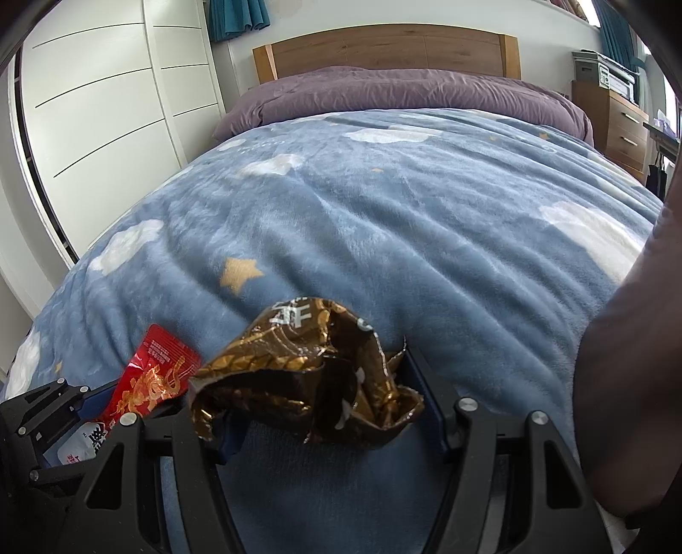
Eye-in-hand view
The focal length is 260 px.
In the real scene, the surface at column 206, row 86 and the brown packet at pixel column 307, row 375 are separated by 1.73 meters, point to point.
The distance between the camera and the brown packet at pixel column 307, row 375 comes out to 0.06 meters.
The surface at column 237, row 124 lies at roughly 0.86 meters from the camera.
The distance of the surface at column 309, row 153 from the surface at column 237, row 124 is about 0.75 meters.
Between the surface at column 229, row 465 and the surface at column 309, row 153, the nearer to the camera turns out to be the surface at column 229, row 465.
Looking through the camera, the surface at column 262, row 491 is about 0.07 meters away.
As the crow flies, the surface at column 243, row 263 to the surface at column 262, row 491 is 0.14 meters.
